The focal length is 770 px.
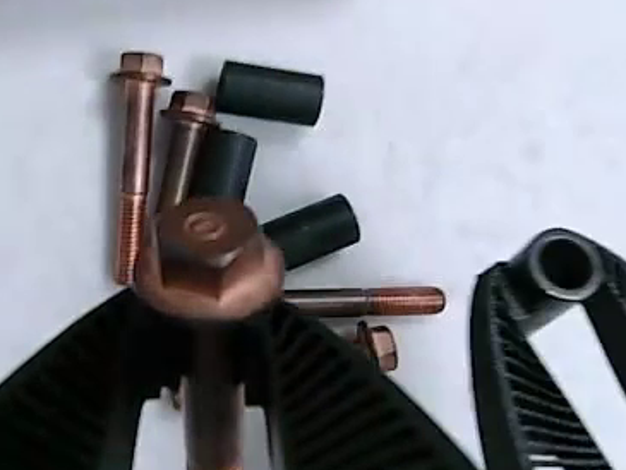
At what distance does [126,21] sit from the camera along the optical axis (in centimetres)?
26.2

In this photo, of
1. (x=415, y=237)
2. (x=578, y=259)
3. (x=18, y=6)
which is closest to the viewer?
(x=578, y=259)

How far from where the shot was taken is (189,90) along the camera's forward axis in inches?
10.21

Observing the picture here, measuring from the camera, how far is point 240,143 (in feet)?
0.840

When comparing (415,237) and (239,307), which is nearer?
(239,307)

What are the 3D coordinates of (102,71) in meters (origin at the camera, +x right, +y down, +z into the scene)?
(-0.073, -0.056, 0.260)

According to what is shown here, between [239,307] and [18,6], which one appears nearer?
[239,307]

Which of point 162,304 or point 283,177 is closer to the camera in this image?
point 162,304

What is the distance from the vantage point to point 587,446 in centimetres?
18.6

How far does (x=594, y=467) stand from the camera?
18.3 centimetres

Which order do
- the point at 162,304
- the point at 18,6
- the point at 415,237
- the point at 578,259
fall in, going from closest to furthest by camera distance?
the point at 162,304 < the point at 578,259 < the point at 18,6 < the point at 415,237

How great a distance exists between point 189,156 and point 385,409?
0.579 feet

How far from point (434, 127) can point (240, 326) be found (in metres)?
0.194

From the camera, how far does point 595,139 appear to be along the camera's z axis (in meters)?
0.302

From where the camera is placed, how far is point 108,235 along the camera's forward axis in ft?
0.848

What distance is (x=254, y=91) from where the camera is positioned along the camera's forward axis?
25.5 centimetres

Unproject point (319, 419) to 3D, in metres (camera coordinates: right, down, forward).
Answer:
(0.001, 0.022, 0.094)

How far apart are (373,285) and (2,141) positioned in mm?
138

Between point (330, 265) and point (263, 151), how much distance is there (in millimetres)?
47

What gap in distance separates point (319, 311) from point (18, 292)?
10.2 centimetres

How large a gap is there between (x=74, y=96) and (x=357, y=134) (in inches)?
3.97

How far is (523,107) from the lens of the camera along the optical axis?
29.6cm

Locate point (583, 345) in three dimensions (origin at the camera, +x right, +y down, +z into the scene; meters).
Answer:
(0.099, 0.040, 0.298)
